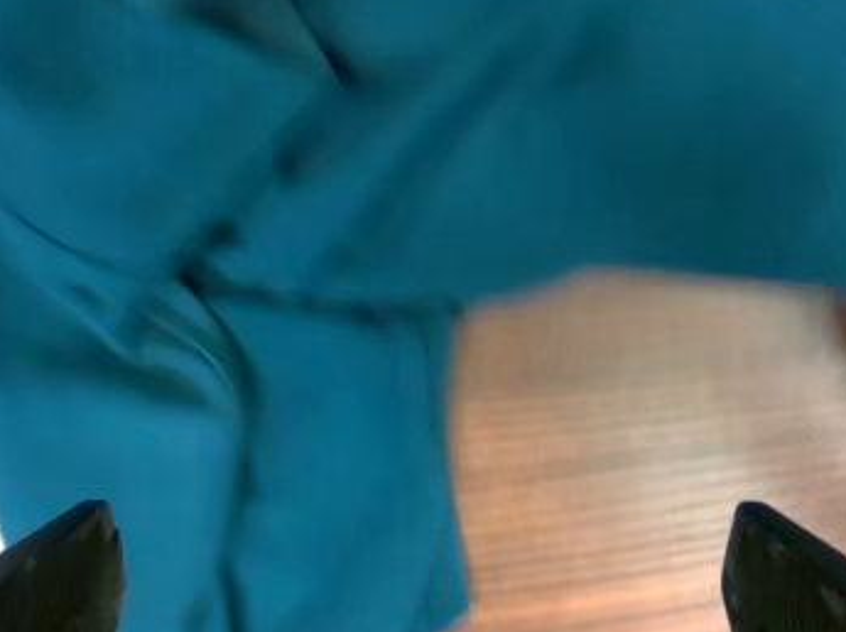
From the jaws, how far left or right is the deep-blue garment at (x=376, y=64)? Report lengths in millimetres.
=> left 18 mm
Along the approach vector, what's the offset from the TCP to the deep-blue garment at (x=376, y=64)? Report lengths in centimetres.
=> 19.3 cm
